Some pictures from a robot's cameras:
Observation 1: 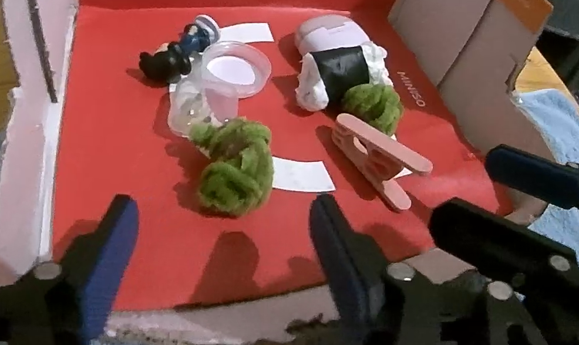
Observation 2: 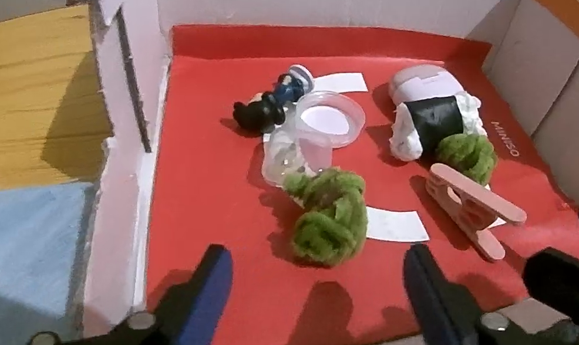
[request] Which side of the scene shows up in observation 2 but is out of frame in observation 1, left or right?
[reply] Left.
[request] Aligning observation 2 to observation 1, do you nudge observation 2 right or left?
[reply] Left.
